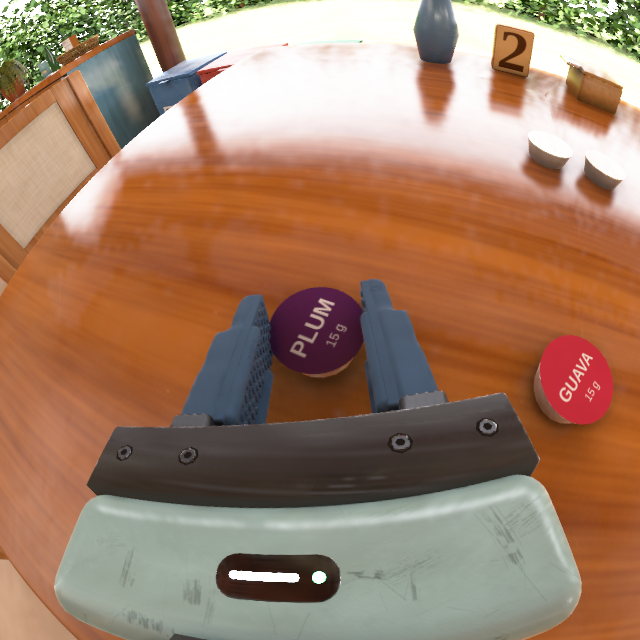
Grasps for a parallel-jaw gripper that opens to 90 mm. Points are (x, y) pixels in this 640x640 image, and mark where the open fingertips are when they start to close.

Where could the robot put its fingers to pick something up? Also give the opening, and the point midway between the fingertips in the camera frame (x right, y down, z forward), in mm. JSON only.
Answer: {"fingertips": [[532, 333], [596, 443]], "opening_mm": 67, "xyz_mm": [122, 34, 132]}

